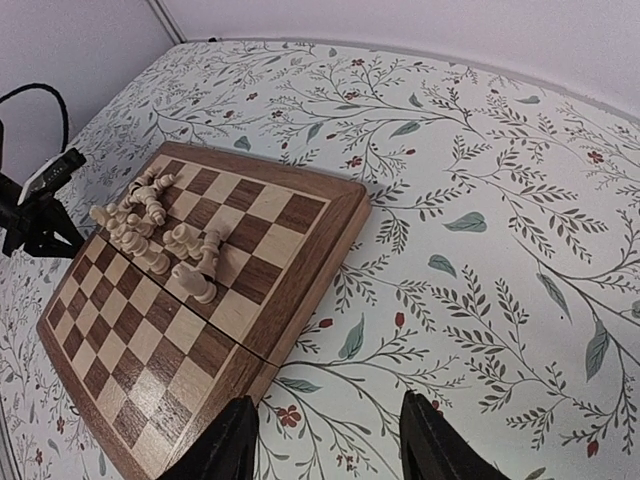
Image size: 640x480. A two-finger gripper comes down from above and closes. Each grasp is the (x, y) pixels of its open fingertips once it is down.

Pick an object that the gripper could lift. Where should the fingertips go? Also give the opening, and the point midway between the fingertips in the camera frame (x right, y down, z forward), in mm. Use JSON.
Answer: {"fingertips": [[195, 314], [203, 226]], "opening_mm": 77, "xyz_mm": [-92, 22, 244]}

